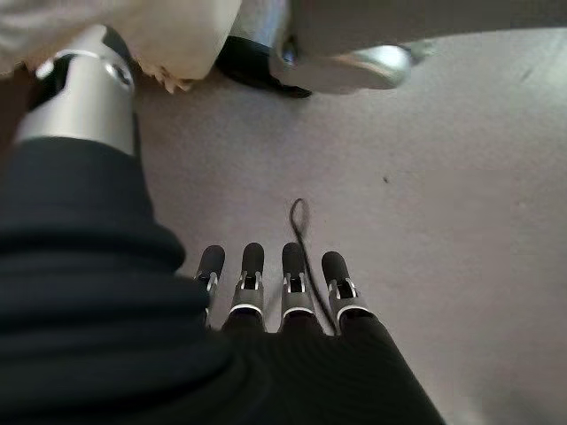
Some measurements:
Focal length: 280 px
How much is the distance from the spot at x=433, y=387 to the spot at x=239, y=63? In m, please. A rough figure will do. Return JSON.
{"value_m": 0.91}
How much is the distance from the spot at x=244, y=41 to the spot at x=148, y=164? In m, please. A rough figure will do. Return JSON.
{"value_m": 0.31}
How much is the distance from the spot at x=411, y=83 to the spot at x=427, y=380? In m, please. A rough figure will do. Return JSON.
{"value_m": 0.72}
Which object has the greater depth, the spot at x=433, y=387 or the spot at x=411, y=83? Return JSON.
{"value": "spot at x=433, y=387"}
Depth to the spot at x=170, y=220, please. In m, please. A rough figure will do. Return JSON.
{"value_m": 0.62}
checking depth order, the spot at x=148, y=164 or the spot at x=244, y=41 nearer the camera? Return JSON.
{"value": "spot at x=244, y=41"}
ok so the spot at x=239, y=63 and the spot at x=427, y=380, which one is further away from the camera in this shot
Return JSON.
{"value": "spot at x=427, y=380"}
